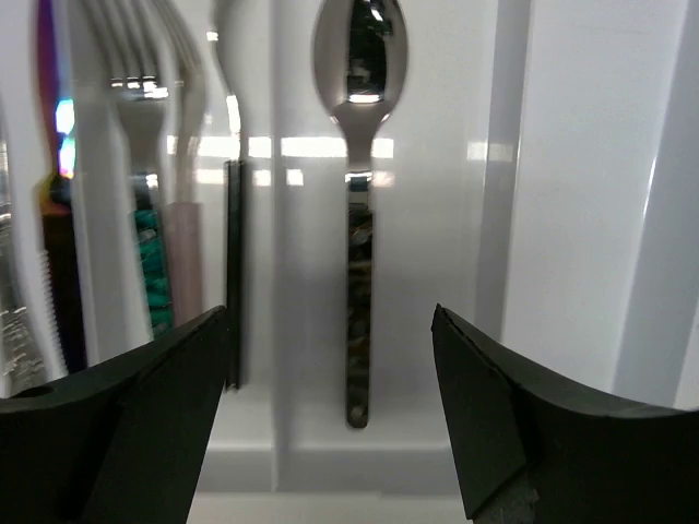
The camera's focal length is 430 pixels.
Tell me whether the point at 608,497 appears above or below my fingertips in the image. The point at 608,497 appears below the fingertips in the image.
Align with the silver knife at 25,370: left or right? Left, judging by the image.
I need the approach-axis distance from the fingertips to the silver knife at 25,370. About 0.013 m, forward only.
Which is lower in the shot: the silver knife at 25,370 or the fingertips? The silver knife at 25,370 is lower in the shot.
